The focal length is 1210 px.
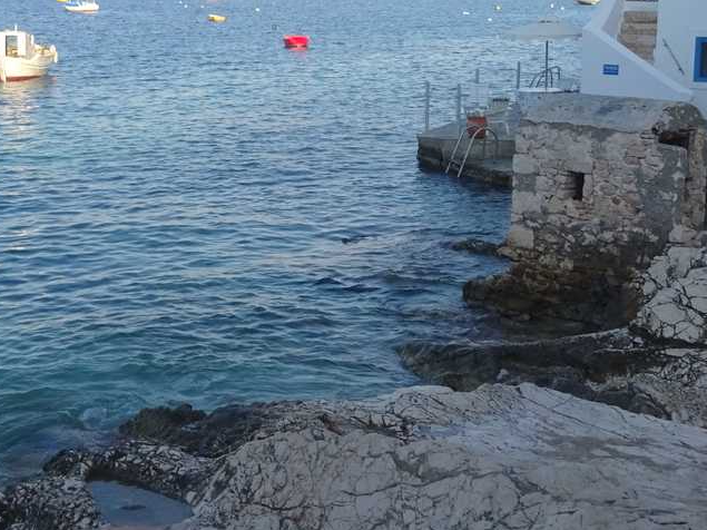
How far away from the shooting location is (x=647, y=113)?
14.3 metres

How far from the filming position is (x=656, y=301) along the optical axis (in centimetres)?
1308

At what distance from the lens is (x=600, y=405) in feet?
34.5

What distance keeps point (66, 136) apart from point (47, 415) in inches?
872

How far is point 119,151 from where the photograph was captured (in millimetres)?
30545

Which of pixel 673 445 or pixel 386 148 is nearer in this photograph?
pixel 673 445

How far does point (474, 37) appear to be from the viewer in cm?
7654

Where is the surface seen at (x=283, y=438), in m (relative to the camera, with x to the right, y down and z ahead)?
(-0.46, 1.11, 7.91)

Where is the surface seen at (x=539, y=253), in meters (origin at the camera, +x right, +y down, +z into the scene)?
(2.35, -0.16, 15.36)

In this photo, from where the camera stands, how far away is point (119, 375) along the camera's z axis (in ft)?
44.7

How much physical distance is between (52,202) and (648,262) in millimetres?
13660

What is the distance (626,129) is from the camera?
14.3 m

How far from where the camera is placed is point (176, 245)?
2012 centimetres

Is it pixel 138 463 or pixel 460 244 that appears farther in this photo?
pixel 460 244

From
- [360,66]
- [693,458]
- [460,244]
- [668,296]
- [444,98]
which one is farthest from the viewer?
[360,66]

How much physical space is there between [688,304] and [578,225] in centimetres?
246

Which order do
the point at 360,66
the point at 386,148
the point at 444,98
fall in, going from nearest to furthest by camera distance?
the point at 386,148, the point at 444,98, the point at 360,66

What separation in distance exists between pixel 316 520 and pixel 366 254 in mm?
12298

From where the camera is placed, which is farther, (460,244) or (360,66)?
(360,66)

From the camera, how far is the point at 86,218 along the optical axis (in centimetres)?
2237

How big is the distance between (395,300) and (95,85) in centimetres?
3388

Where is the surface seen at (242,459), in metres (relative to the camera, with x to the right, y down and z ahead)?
(-0.74, 1.28, 8.12)

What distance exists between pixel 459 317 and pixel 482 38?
62.1m
